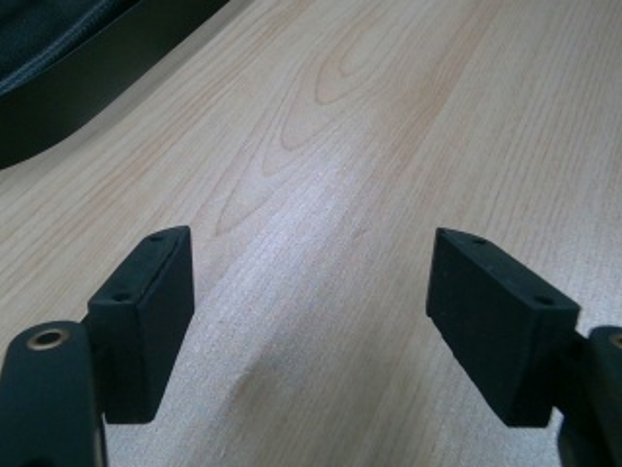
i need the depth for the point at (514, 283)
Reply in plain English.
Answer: The image puts the point at (514, 283) at a depth of 7.6cm.
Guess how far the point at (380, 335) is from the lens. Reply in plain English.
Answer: Relative to the camera, the point at (380, 335) sits at a depth of 12.7cm.
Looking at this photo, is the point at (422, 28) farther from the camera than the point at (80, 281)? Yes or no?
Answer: yes
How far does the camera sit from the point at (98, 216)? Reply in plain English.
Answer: The point at (98, 216) has a depth from the camera of 15.7cm.
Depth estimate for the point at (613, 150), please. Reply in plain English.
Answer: From where the picture was taken, the point at (613, 150) is about 16.1cm away.
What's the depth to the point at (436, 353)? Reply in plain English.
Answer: From the lens, the point at (436, 353) is about 12.3cm away.
